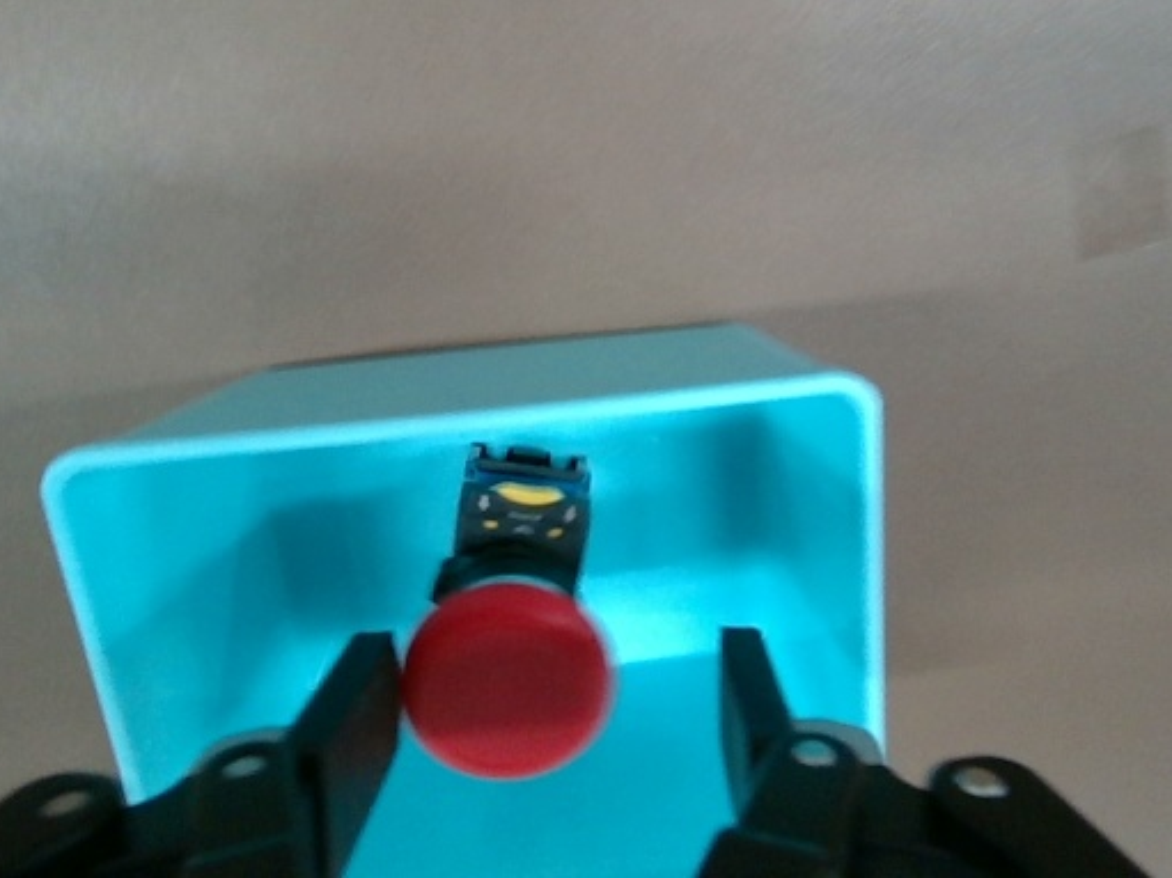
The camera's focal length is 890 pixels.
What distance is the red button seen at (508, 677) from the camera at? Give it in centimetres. 14.8
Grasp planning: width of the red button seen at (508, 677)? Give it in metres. 0.035
